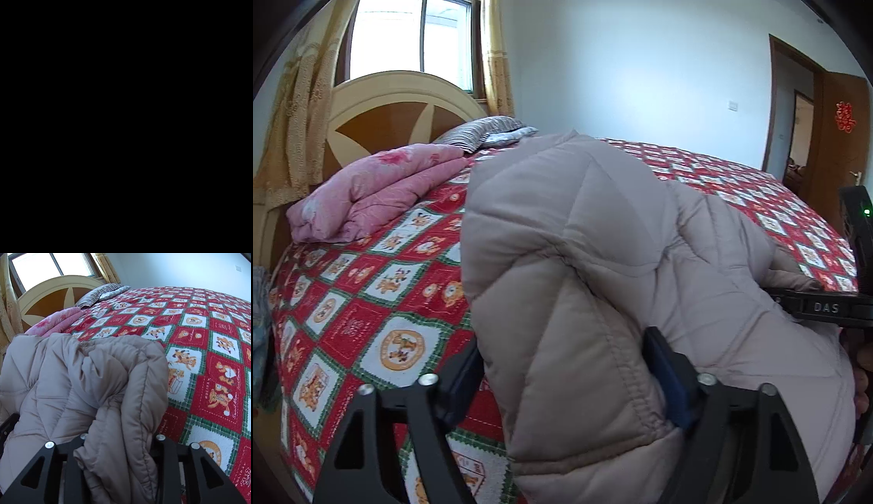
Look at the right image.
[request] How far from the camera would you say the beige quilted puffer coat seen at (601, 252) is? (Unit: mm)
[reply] 97 mm
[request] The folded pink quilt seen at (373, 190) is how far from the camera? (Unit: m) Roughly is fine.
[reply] 0.39 m
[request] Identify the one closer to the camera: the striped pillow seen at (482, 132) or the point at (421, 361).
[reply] the point at (421, 361)
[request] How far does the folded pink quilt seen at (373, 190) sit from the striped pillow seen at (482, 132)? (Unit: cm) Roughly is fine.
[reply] 81 cm
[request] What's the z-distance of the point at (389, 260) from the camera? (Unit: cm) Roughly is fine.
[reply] 31 cm
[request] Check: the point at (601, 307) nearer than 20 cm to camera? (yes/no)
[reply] yes
